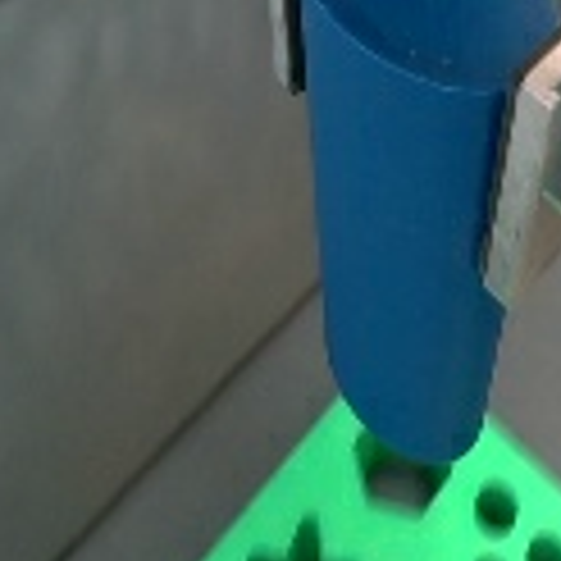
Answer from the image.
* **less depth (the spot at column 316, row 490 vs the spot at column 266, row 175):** spot at column 316, row 490
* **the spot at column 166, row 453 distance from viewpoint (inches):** 17.5
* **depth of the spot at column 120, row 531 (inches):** 16.6
